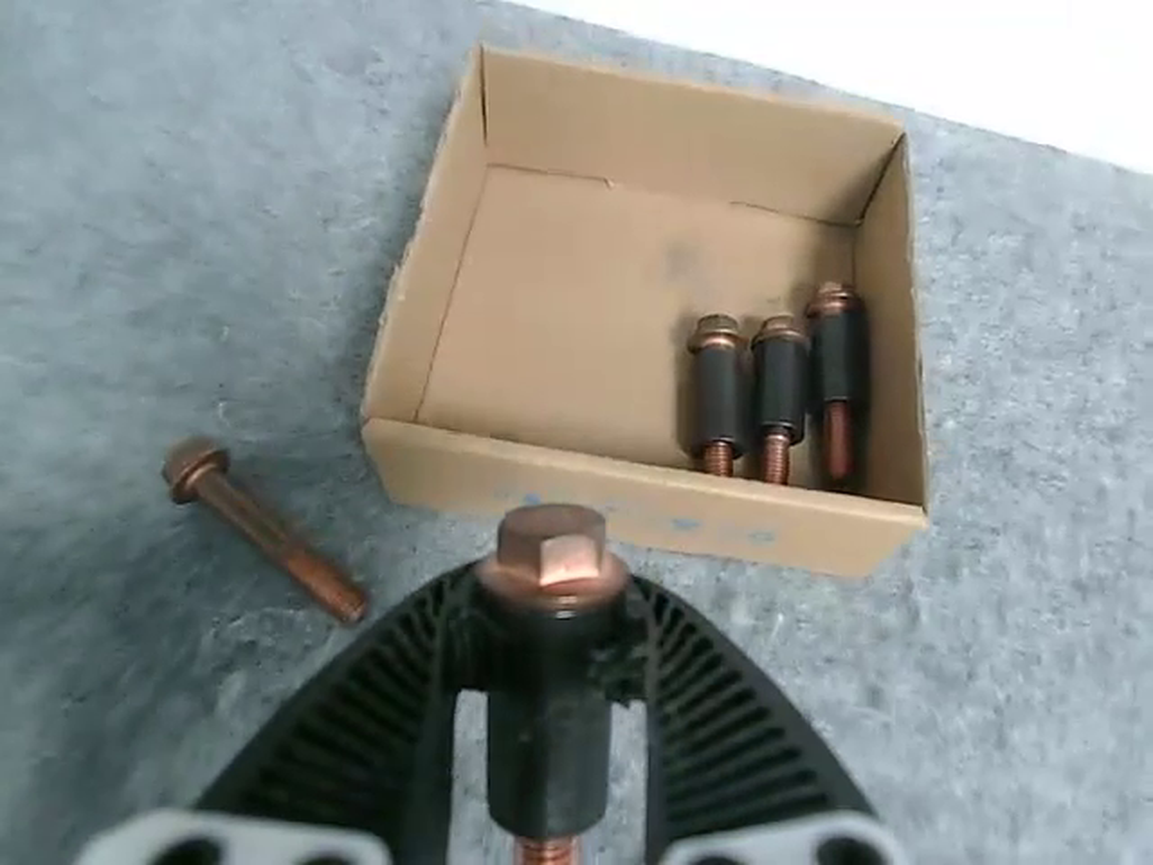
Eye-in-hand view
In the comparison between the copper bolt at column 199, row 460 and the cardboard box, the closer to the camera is the copper bolt.
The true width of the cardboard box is 6.2 inches.
